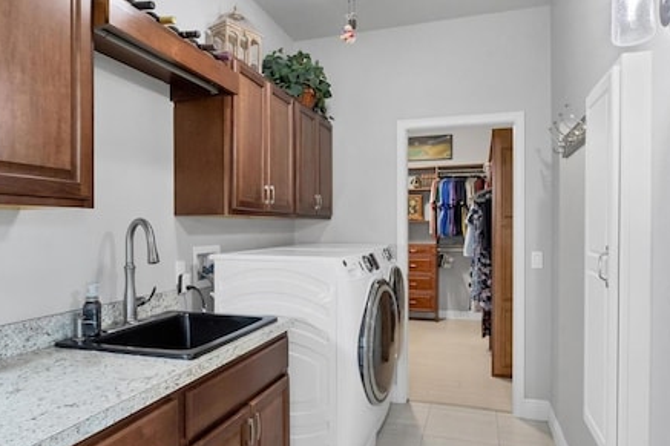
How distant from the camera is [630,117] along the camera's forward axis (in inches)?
53.4

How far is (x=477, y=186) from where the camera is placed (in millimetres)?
6109

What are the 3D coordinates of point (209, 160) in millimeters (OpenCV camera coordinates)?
(-612, -304, 2177)

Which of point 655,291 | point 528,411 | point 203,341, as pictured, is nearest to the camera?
point 655,291

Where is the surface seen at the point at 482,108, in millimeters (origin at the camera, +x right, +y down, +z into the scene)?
(1059, -830, 3303)

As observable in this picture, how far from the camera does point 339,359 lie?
2.07 m

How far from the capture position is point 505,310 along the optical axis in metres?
3.80

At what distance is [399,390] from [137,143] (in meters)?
2.54

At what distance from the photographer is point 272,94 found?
8.38 feet

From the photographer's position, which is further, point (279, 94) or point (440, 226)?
point (440, 226)

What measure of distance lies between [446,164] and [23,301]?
5645mm

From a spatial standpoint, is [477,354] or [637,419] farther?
[477,354]

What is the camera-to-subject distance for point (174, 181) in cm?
222

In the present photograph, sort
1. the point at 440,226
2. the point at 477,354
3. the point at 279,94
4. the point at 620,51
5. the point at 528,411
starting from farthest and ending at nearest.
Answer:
the point at 440,226, the point at 477,354, the point at 528,411, the point at 279,94, the point at 620,51

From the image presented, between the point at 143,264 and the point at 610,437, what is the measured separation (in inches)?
73.6

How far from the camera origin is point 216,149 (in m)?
2.16

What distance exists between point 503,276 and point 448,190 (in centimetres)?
248

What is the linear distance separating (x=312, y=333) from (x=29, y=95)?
1430 millimetres

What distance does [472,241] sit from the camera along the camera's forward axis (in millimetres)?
4942

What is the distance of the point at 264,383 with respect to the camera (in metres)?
1.75

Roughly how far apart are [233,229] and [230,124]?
2.60 feet

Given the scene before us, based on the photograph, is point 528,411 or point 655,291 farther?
point 528,411

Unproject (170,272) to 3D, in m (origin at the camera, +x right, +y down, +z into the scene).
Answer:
(-0.81, 0.24, 2.19)
